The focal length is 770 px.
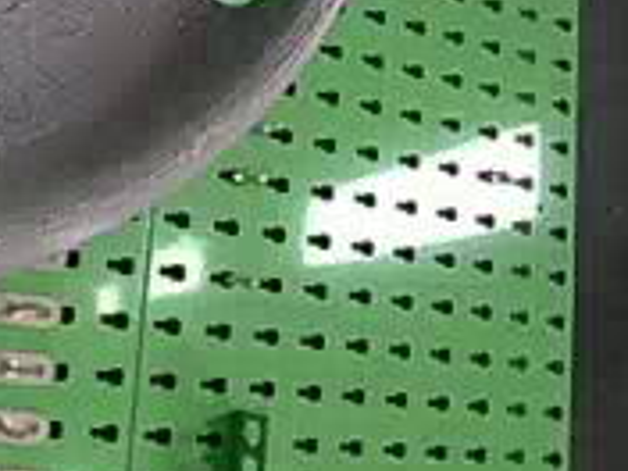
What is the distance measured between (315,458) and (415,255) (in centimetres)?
23.6

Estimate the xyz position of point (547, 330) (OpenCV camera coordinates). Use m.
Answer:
(0.250, 0.106, 0.904)

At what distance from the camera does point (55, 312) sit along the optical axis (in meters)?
0.645

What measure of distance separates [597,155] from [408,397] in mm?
452

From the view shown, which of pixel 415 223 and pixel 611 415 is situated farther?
pixel 611 415

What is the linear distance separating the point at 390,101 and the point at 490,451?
0.382 m

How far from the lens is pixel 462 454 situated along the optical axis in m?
0.827

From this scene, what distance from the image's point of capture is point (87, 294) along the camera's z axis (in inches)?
26.01

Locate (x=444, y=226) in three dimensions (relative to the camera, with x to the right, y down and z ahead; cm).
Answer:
(13.2, -0.8, 85.7)

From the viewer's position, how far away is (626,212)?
3.536 feet

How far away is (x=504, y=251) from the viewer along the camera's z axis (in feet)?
2.922

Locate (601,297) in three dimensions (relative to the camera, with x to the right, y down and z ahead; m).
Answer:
(0.351, 0.080, 1.043)

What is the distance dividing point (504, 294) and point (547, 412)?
0.451ft

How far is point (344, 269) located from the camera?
79.1 cm

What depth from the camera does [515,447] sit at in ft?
2.826

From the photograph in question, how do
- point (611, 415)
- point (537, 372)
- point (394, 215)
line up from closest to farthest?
point (394, 215) < point (537, 372) < point (611, 415)

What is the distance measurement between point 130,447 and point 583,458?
594 mm

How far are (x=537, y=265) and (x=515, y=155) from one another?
0.410 feet

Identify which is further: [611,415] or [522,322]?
[611,415]

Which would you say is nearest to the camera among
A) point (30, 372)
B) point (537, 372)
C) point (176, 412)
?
point (30, 372)

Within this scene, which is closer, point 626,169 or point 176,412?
point 176,412

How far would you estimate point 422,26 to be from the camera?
88.5cm

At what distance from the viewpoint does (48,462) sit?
62.4 centimetres
